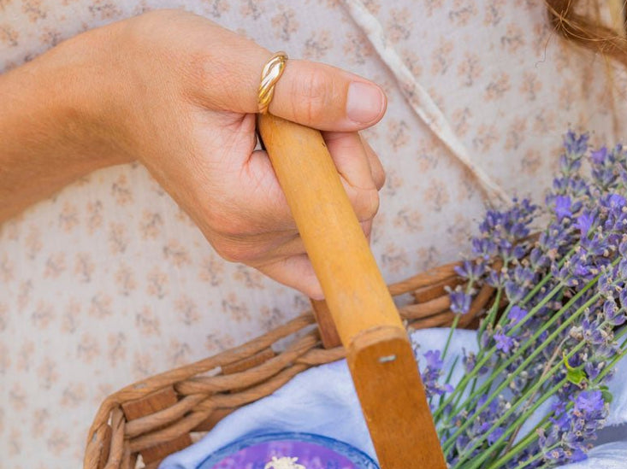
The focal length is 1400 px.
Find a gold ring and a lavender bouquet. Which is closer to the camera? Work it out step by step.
Gold ring: at (270, 79), depth ≈ 47.6 cm
Lavender bouquet: at (583, 296), depth ≈ 56.5 cm
Compare the depths: 47.6 < 56.5
Closer to the camera: gold ring
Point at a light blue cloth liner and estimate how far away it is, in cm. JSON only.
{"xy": [345, 420], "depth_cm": 59.5}
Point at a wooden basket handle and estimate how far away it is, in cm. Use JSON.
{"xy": [370, 345], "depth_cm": 42.4}
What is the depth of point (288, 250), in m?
0.528
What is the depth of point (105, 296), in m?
0.616
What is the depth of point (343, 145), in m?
0.498
